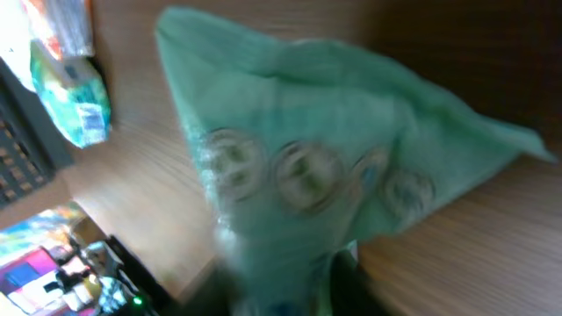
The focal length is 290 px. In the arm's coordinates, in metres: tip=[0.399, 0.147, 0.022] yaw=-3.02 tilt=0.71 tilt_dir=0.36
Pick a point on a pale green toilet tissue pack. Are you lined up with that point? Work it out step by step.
Pale green toilet tissue pack: at (338, 146)
Going straight down, the gripper lands at: (324, 215)
Gap right in the picture ≈ 0.010 m
Gap up in the picture ≈ 0.044 m
Picture right, in the arm's axes = (cos(yaw), sin(yaw)) = (cos(-3.02), sin(-3.02)) = (-0.993, -0.121)
Picture up, in the arm's axes = (-sin(yaw), cos(yaw)) = (0.121, -0.993)
Move = gap right × picture right + gap up × picture up = 0.010 × (-0.993, -0.121) + 0.044 × (0.121, -0.993) = (-0.005, -0.045) m
Target = tip + move = (0.399, 0.147) + (-0.005, -0.045) = (0.394, 0.102) m
Distance to move = √((-0.005)² + (-0.045)²) = 0.045 m
Lined up (within 0.02 m)? 0.045 ≥ 0.02, so no
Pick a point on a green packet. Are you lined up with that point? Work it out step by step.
Green packet: at (68, 86)
Going straight down, the gripper lands at: (324, 215)
Gap right in the picture ≈ -0.191 m
Gap up in the picture ≈ 0.015 m
Picture right, in the arm's axes = (cos(yaw), sin(yaw)) = (cos(-3.02), sin(-3.02)) = (-0.993, -0.121)
Picture up, in the arm's axes = (-sin(yaw), cos(yaw)) = (0.121, -0.993)
Move = gap right × picture right + gap up × picture up = -0.191 × (-0.993, -0.121) + 0.015 × (0.121, -0.993) = (0.191, 0.008) m
Target = tip + move = (0.399, 0.147) + (0.191, 0.008) = (0.590, 0.155) m
Distance to move = √(0.191² + 0.008²) = 0.191 m
Lined up (within 0.02 m)? 0.191 ≥ 0.02, so no
